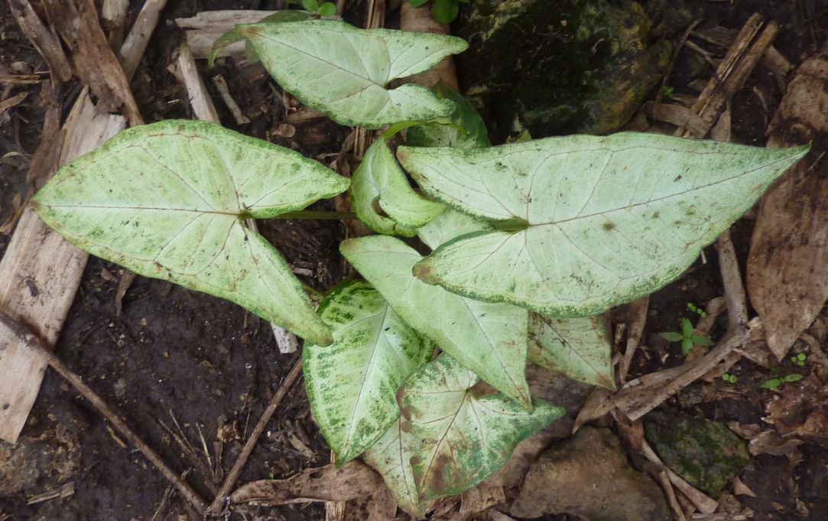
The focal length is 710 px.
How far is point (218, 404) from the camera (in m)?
0.30
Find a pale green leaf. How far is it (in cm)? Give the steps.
Position in the image: (586, 216)
Edges: (417, 268), (805, 152)
Apparent size = sqrt((805 - 417)^2 + (268 - 152)^2) = 405 px
Actual size: about 11.4 cm
Distance = focal length * actual size / apparent size = 710 * 11.4 / 405 = 20.0 cm
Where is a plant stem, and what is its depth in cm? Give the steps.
Position in the image: (319, 216)
Edges: (273, 217), (356, 216)
Apparent size = sqrt((356 - 273)^2 + (217 - 216)^2) = 83 px
Actual size: about 3.0 cm
Distance = focal length * actual size / apparent size = 710 * 3.0 / 83 = 25.7 cm
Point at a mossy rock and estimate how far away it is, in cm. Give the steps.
Position in the image: (697, 449)
Edges: (644, 420), (738, 472)
Apparent size = sqrt((738 - 644)^2 + (472 - 420)^2) = 107 px
Actual size: about 4.5 cm
Distance = focal length * actual size / apparent size = 710 * 4.5 / 107 = 29.9 cm
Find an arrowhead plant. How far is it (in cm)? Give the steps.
Position in the image: (456, 252)
Edges: (38, 194), (676, 276)
Apparent size = sqrt((676 - 38)^2 + (276 - 194)^2) = 643 px
Actual size: about 19.4 cm
Distance = focal length * actual size / apparent size = 710 * 19.4 / 643 = 21.4 cm
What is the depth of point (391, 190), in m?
0.23
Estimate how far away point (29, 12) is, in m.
0.29
